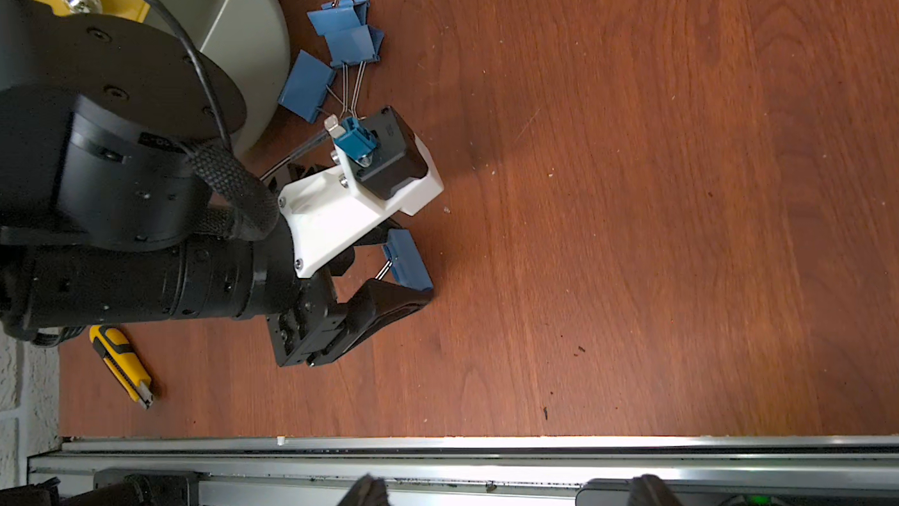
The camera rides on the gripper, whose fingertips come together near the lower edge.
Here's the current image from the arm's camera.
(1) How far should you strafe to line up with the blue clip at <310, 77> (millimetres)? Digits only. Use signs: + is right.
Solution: -184
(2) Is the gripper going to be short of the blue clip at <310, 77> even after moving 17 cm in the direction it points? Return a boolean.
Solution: True
